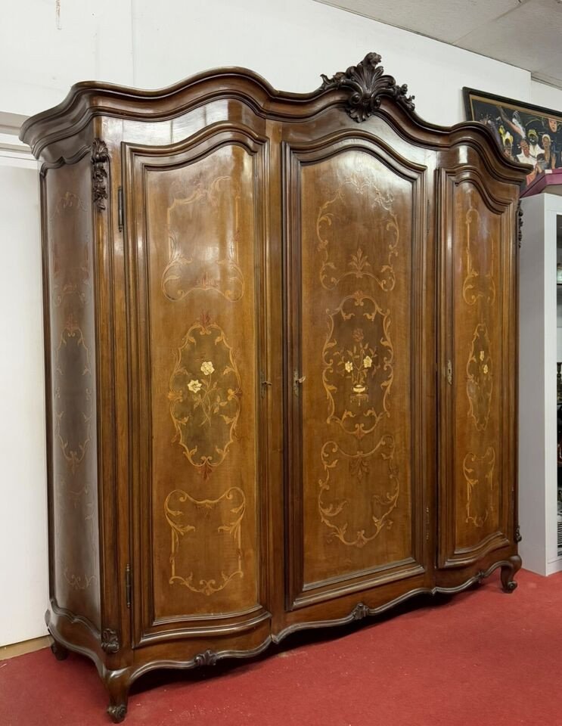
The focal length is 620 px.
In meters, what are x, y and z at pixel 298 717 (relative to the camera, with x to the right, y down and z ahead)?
(0.05, 1.09, 1.89)

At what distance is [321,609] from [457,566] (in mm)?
662

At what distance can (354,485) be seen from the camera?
7.61 feet

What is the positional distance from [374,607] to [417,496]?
1.50ft

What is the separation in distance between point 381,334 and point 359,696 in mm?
1246

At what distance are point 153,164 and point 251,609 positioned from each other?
148cm

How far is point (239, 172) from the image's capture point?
6.59 feet

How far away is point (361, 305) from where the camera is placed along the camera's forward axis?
2.30m

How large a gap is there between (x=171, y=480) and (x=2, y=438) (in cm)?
81

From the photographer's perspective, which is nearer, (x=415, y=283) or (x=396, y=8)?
(x=415, y=283)

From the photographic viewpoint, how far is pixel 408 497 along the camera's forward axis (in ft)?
8.07

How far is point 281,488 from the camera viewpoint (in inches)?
85.3

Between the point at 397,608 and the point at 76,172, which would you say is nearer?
the point at 76,172

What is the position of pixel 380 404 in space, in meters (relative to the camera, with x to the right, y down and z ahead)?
(0.38, 0.16, 2.37)

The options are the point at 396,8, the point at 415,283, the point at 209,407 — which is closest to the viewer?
the point at 209,407

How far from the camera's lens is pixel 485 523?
267 cm

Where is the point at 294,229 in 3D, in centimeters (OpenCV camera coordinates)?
(5, -46, 215)

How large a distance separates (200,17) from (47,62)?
2.24 feet

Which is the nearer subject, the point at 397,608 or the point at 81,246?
the point at 81,246

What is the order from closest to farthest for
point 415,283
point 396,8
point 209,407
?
point 209,407 < point 415,283 < point 396,8

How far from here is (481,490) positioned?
265 cm

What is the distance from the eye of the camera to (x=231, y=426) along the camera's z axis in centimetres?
203

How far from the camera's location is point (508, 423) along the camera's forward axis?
2750 millimetres
